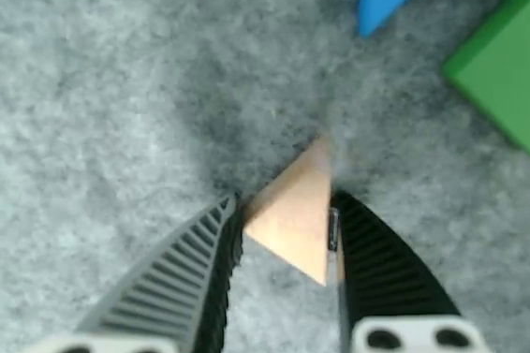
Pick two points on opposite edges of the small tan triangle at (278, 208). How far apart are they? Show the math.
Real size ≈ 2.2 cm
Endpoints: (247, 207), (328, 210)
Size in pixels = √((328 − 247)² + (210 − 207)²) = 81 px
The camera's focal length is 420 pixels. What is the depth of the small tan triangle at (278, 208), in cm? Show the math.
Depth = focal length × real size ÷ size in pixels = 420 × 2.2 ÷ 81 = 11.4 cm
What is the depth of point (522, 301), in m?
0.141
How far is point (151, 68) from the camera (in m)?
0.097
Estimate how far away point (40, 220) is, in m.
0.114
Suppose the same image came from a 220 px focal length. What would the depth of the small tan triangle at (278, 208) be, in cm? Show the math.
Depth = focal length × real size ÷ size in pixels = 220 × 2.2 ÷ 81 = 6.0 cm
